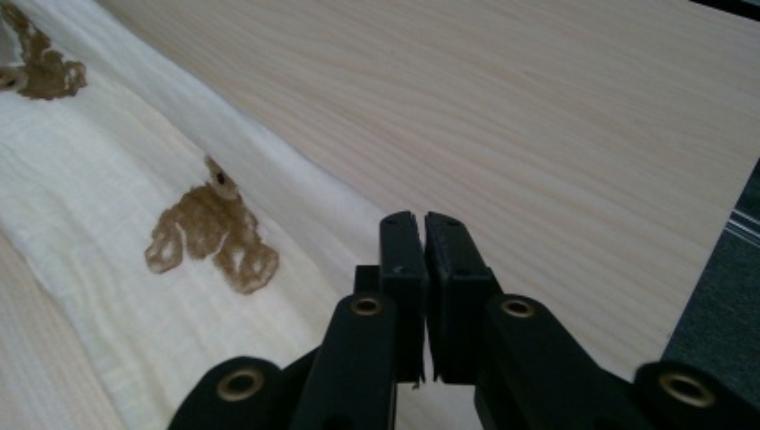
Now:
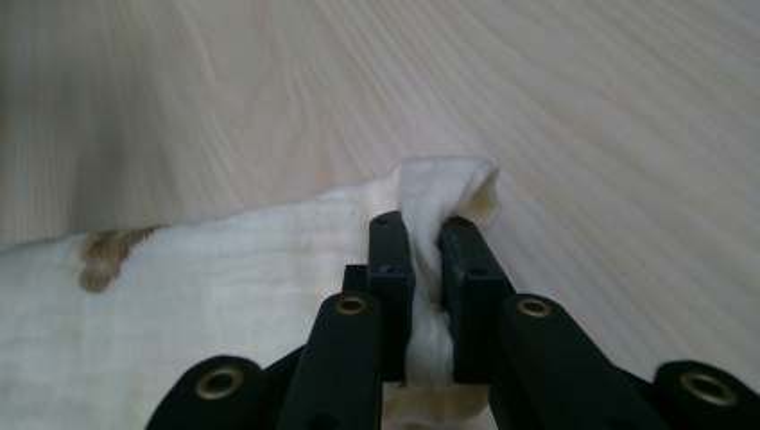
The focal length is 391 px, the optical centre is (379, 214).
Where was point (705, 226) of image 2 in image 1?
[383, 83]
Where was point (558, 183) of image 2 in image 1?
[307, 82]
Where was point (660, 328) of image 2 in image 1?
[364, 126]
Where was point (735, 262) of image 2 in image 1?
[397, 93]
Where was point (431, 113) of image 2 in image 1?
[230, 67]
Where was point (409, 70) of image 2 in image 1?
[212, 49]
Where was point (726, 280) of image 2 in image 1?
[393, 101]
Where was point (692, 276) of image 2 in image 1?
[378, 103]
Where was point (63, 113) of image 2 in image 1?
out of view
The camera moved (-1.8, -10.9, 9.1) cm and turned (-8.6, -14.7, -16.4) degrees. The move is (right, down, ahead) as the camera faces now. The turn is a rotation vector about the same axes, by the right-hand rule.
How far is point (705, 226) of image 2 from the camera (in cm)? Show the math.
In image 1: (383, 83)
Lens distortion: small
With the camera's turn undone = (383, 83) rotated by (8.6, 14.7, 16.4) degrees = (540, 28)
Parallax in y = 28 − 226 = -198 px
Pixels from centre = 28 − 214 = -186 px
Depth = (focal length × move down − pixels from centre × move ahead) ÷ parallax = (391 × (-10.9) − (-186) × 9.1) ÷ (-198) = (-4261.9 − (-1692.6)) ÷ (-198) = -2569.3 ÷ (-198) = 13.0 cm
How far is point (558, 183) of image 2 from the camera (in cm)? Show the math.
In image 1: (307, 82)
Lens distortion: small
With the camera's turn undone = (307, 82) rotated by (8.6, 14.7, 16.4) degrees = (457, 12)
Parallax in y = 12 − 183 = -171 px
Pixels from centre = 12 − 214 = -202 px
Depth = (focal length × move down − pixels from centre × move ahead) ÷ parallax = (391 × (-10.9) − (-202) × 9.1) ÷ (-171) = (-4261.9 − (-1838.2)) ÷ (-171) = -2423.7 ÷ (-171) = 14.2 cm
